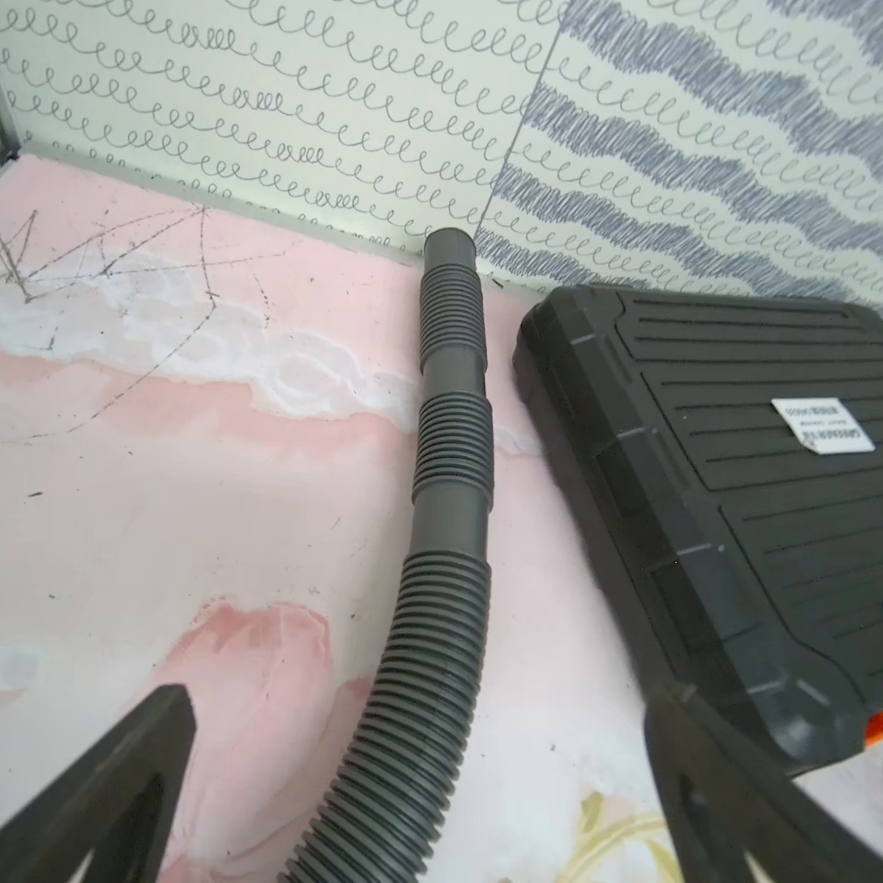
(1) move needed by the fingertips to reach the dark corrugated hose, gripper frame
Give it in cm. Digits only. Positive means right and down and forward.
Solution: -1.7, +11.3, +3.5
